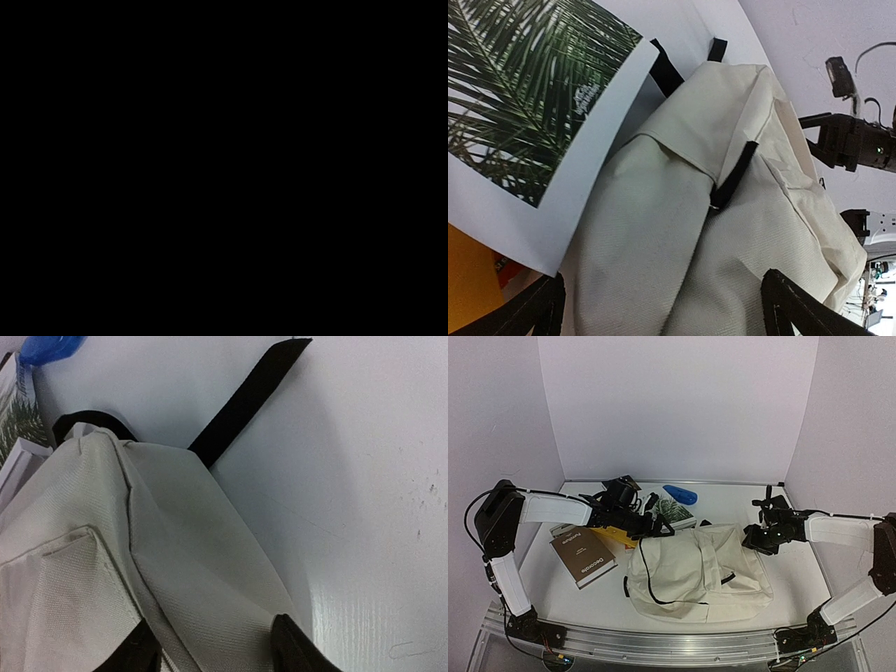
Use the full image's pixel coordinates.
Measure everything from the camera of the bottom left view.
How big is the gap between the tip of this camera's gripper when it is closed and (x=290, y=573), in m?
0.077

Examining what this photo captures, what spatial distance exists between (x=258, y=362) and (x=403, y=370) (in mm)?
114

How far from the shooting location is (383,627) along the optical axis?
0.131m

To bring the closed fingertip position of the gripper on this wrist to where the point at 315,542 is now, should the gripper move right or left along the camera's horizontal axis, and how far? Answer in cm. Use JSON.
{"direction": "right", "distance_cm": 6.1}

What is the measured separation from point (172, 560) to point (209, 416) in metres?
0.118

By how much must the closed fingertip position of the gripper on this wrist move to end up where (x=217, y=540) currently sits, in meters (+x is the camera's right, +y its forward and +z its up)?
(-0.003, 0.038, 0.031)

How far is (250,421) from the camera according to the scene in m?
0.164

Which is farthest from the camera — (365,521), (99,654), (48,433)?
(48,433)

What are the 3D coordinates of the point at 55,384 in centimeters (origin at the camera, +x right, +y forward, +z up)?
(-22.0, 24.6, 16.2)

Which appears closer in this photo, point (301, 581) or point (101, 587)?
point (101, 587)

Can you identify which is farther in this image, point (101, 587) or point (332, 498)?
point (332, 498)

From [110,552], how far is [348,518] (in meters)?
0.140

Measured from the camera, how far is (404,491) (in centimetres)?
12.9

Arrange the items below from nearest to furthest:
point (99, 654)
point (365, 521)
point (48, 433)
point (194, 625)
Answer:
point (194, 625), point (99, 654), point (365, 521), point (48, 433)

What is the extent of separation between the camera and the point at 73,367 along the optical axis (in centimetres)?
23.4

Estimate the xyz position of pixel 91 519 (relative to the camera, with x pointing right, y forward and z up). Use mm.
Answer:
(-57, 98, -7)

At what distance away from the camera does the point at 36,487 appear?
0.122 meters

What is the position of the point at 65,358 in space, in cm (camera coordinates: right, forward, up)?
(-20.5, 23.5, 19.5)

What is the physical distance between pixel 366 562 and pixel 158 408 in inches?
7.78

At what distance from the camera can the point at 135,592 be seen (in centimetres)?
7.9

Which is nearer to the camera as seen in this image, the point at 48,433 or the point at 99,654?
the point at 99,654

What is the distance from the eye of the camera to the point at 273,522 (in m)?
0.159

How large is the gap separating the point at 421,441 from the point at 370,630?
139 mm

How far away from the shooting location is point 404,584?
5.02 inches

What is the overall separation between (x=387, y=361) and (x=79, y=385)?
306mm

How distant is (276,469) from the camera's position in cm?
15.8

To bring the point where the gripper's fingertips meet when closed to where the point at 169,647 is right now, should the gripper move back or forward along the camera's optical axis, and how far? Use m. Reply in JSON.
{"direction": "back", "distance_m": 0.020}
